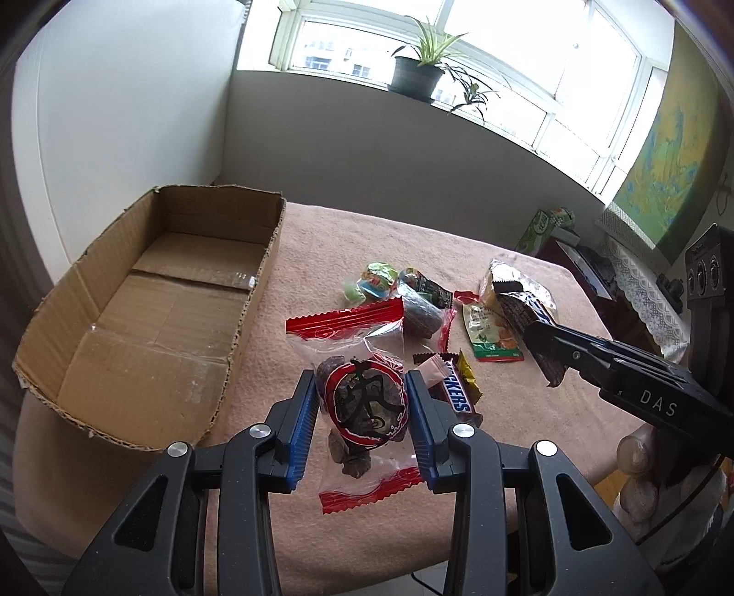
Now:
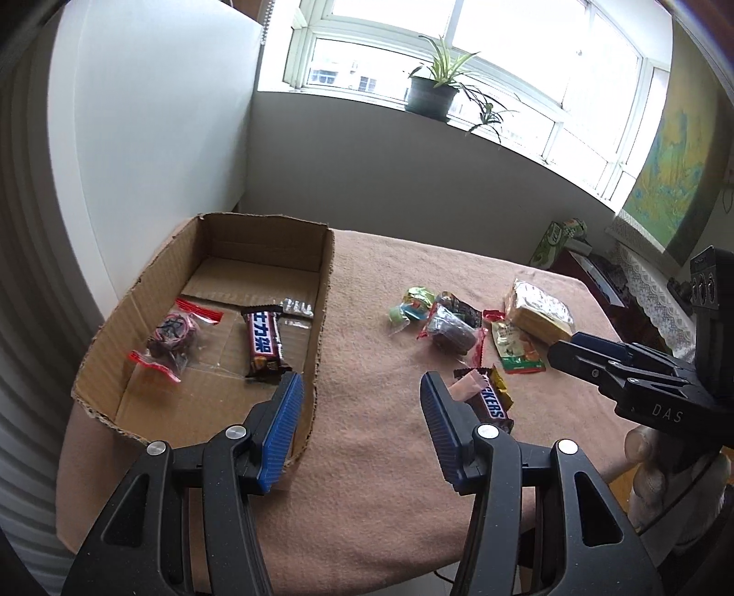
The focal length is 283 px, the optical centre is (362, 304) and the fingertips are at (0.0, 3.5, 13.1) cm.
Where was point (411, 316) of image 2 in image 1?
[368, 293]
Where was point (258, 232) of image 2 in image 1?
[212, 204]
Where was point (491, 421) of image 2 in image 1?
[456, 415]
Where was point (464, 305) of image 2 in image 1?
[431, 284]
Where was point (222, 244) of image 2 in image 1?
[177, 218]
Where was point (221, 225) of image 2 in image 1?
[176, 198]
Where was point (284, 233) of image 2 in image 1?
[236, 204]
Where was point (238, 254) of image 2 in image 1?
[191, 228]
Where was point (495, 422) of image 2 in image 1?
[460, 416]
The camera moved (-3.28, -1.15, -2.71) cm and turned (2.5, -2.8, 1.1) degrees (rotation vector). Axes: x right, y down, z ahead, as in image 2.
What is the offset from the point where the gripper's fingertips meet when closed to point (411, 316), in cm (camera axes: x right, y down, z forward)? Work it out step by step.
Match in image 1: (368, 293)
Lens distortion: small
With the camera's turn undone = (368, 293) rotated by (-2.5, 2.8, -1.1) degrees = (382, 305)
Parallax in x = 382 - 411 = -29 px
Pixels from centre = 382 - 362 = 20 px
Depth = (focal length · move right - pixels from centre · move ahead) / parallax = (283 · (-3.28) - 20 · (-2.71)) / (-29) = (-928.24 - (-54.2)) / (-29) = -874.04 / (-29) = 30.1 cm
Right of the camera = (x - centre x) · depth / focal length = (411 - 362) · 30.1 / 283 = 5.2 cm
Down from the camera = (y - centre y) · depth / focal length = (316 - 304) · 30.1 / 283 = 1.3 cm
From the fingertips = (right, down, depth) - fingertips = (5.2, 1.3, 30.1) - (0.0, 3.5, 13.1) = (5.2, -2.2, 17.0) cm
Between the fingers? no
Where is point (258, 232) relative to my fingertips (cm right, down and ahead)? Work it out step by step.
Match in image 1: (212, 204)
Lens distortion: too large to triangulate
Estimated depth ≈ 30.4 cm
Right of the camera ≈ -11.9 cm
Down from the camera ≈ -8.3 cm
From the fingertips = (right, down, depth) - fingertips = (-11.9, -8.3, 30.4) - (0.0, 3.5, 13.1) = (-11.9, -11.8, 17.3) cm
Between the fingers? no
